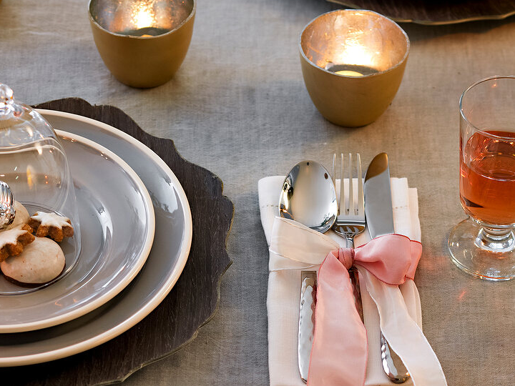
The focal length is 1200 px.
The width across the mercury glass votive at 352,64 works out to 9 cm.
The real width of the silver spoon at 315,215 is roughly 4 cm.
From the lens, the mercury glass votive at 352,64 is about 107 cm away.
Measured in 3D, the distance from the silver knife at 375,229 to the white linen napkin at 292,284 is 8 cm.
